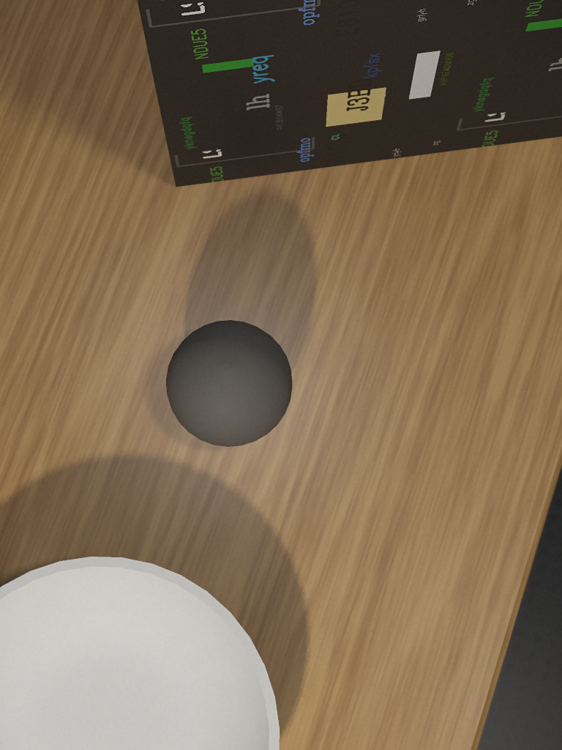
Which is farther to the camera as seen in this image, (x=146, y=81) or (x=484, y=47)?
(x=146, y=81)

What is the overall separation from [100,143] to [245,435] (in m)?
0.123

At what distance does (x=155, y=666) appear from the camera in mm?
433

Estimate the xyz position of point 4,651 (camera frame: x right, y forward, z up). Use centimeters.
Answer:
(-8.5, 42.6, -8.5)

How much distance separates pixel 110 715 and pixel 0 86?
218mm

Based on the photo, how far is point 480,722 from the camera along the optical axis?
0.432 meters

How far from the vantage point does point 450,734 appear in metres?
0.431

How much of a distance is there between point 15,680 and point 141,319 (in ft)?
0.405

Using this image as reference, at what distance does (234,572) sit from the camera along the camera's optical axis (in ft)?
1.456

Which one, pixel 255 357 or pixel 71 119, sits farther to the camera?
pixel 71 119

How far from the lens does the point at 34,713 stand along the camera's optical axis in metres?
0.429

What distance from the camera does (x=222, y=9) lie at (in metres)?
0.365

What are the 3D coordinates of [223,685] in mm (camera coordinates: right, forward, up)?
(-18, 424, -94)

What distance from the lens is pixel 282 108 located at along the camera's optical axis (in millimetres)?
427

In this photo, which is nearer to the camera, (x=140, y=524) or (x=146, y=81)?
(x=140, y=524)

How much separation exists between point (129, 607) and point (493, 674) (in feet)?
0.379

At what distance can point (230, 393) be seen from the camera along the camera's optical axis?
0.419 meters
